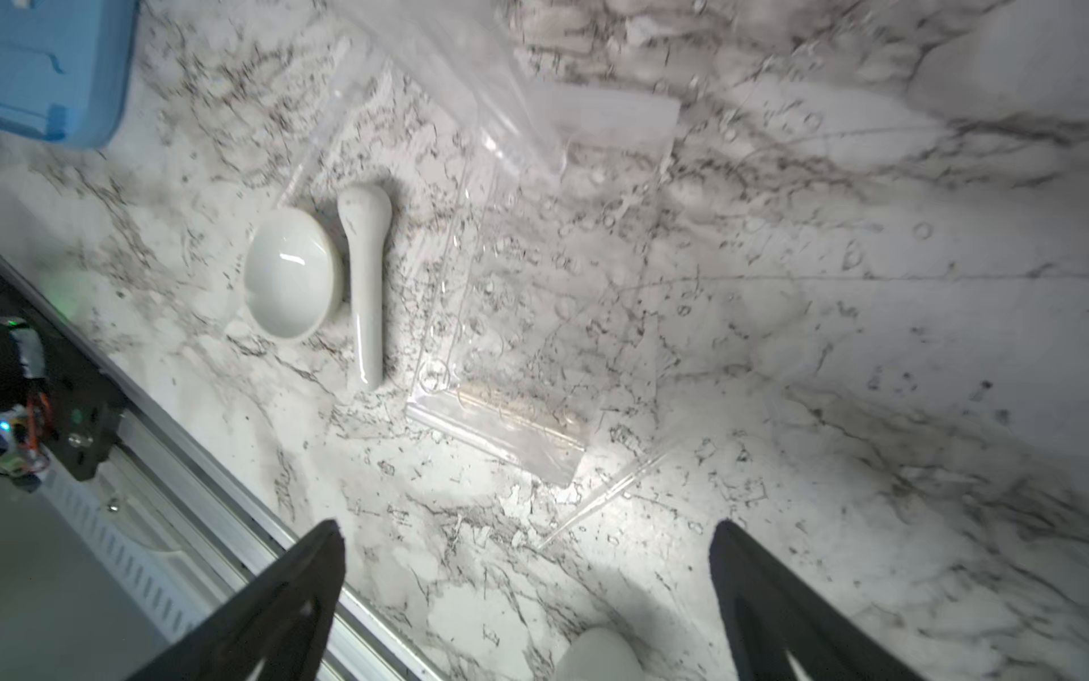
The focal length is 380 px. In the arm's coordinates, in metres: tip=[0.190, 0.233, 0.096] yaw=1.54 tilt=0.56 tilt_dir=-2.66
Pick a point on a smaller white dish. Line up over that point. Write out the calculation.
Smaller white dish: at (599, 651)
Going straight down, the gripper lands at: (578, 446)
Gap right in the picture: about 0.010 m
Gap up in the picture: about -0.077 m
Picture right, in the arm's axes = (cos(yaw), sin(yaw)) = (cos(1.54), sin(1.54)) = (0.031, 1.000)
Picture up, in the arm's axes = (-sin(yaw), cos(yaw)) = (-1.000, 0.031)
Move = gap right * picture right + gap up * picture up = 0.010 * (0.031, 1.000) + (-0.077) * (-1.000, 0.031) = (0.077, 0.008) m
Goal = tip + move = (0.190, 0.233) + (0.077, 0.008) = (0.267, 0.241) m
Distance to move = sqrt(0.077^2 + 0.008^2) = 0.077 m
Lined up before moving (within 0.02 m)? 0.077 >= 0.02, so no
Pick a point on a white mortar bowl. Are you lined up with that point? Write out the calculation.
White mortar bowl: at (291, 277)
Going straight down, the gripper lands at: (578, 446)
Gap right in the picture: about -0.151 m
Gap up in the picture: about 0.078 m
Picture right, in the arm's axes = (cos(yaw), sin(yaw)) = (cos(1.54), sin(1.54)) = (0.031, 1.000)
Picture up, in the arm's axes = (-sin(yaw), cos(yaw)) = (-1.000, 0.031)
Move = gap right * picture right + gap up * picture up = -0.151 * (0.031, 1.000) + 0.078 * (-1.000, 0.031) = (-0.083, -0.149) m
Goal = tip + move = (0.190, 0.233) + (-0.083, -0.149) = (0.107, 0.084) m
Distance to move = sqrt((-0.083)^2 + (-0.149)^2) = 0.171 m
Lined up (within 0.02 m)? 0.171 >= 0.02, so no
